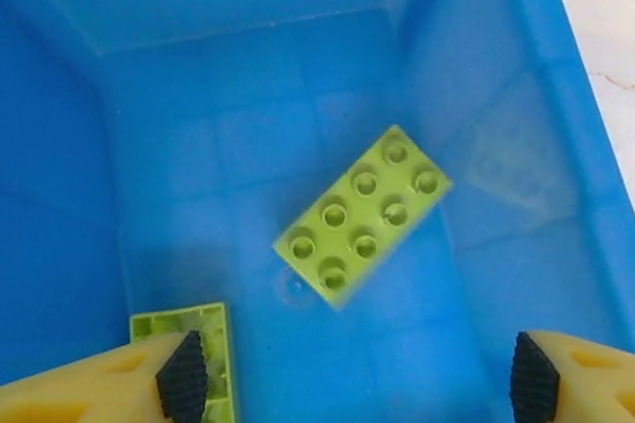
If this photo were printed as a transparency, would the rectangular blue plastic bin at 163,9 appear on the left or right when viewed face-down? Right.
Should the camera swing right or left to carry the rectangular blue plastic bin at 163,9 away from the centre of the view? Right.
